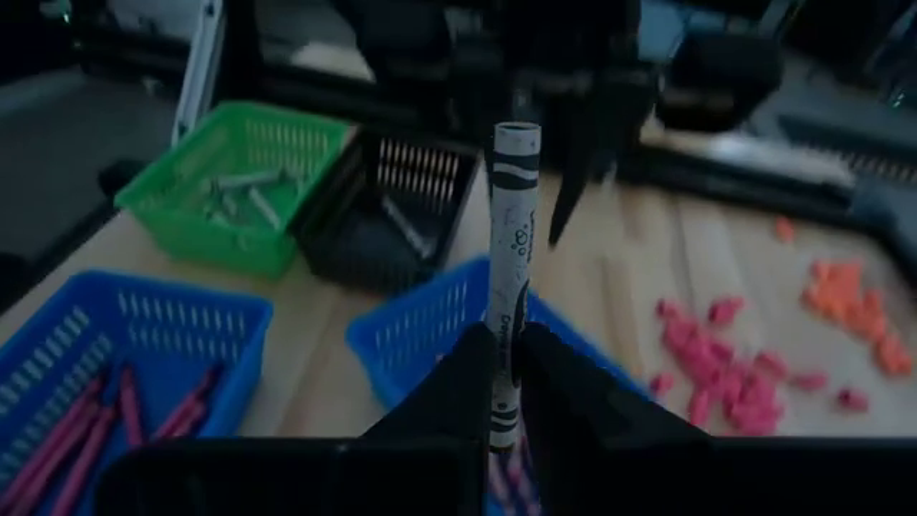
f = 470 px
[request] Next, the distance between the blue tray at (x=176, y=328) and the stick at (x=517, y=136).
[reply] around 0.273 m
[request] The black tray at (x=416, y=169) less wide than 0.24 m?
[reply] yes
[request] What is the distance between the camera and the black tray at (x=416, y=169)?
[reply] around 0.431 m
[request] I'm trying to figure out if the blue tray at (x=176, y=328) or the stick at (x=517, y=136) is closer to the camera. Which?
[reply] the stick
